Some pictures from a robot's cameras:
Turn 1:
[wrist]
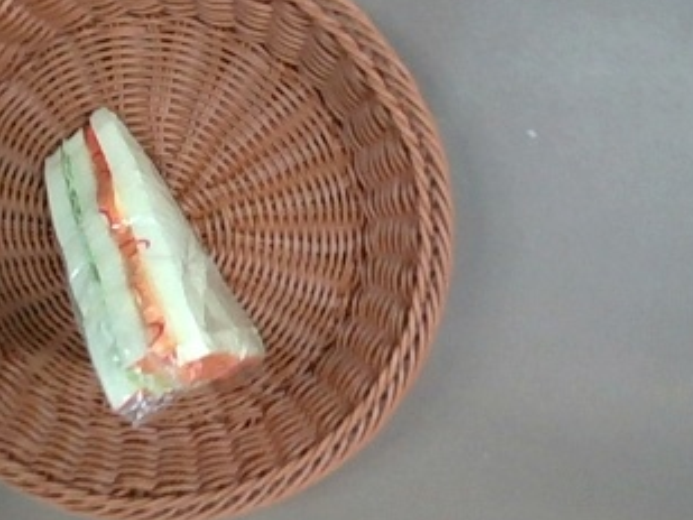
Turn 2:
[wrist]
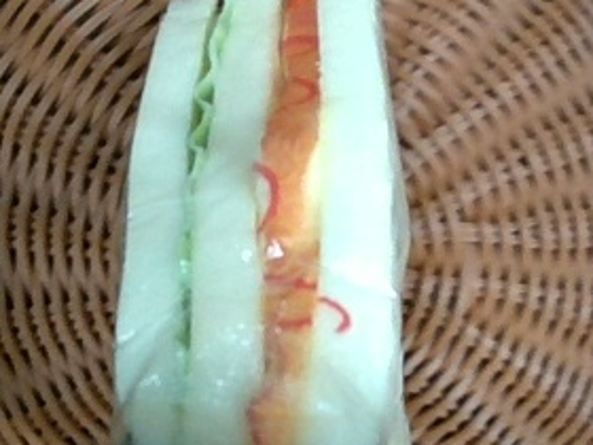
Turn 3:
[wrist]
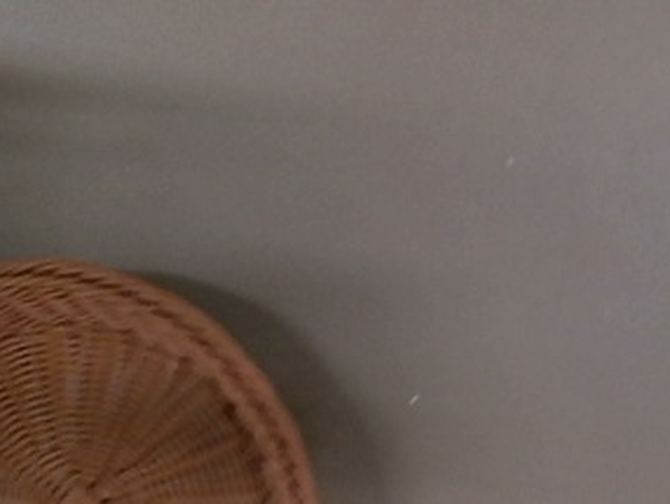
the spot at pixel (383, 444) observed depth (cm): 51
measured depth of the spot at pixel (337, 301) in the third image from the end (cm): 46
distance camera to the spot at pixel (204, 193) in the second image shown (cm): 14
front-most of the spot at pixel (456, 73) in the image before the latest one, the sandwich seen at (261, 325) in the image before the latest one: sandwich seen at (261, 325) in the image before the latest one
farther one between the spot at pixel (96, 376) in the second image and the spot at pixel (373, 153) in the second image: spot at pixel (96, 376) in the second image
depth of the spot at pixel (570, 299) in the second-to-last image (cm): 21
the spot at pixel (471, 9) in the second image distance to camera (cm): 20
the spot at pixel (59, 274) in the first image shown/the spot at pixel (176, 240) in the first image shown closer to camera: spot at pixel (176, 240) in the first image shown
